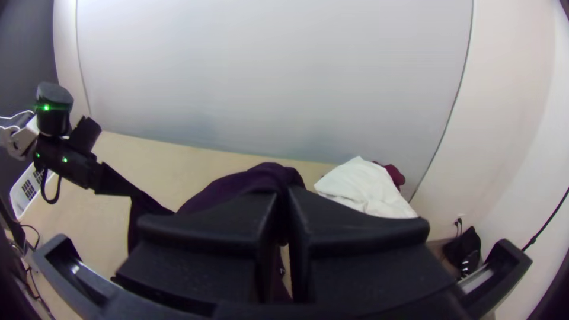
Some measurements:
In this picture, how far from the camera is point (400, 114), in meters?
0.635 meters
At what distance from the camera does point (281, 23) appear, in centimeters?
54.1 centimeters
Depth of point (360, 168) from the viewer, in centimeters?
47.6 centimeters
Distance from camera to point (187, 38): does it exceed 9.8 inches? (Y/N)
Y
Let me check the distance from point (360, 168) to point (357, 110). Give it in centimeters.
24.7 centimeters
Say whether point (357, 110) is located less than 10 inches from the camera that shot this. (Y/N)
N
